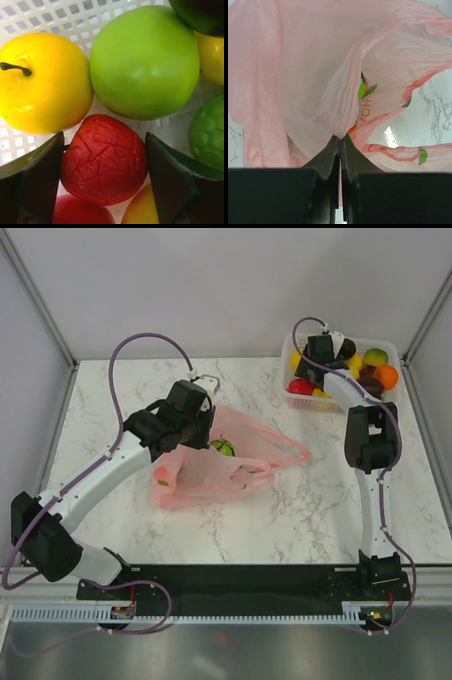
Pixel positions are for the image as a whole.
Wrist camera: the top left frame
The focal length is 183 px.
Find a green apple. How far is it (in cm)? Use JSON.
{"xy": [145, 60], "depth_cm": 10.3}
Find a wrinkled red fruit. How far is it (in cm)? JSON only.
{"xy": [103, 161], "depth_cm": 11.1}
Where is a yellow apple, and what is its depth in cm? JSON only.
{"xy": [38, 88], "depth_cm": 11.6}
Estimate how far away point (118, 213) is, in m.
0.17
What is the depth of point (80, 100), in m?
0.13
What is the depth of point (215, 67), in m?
0.13
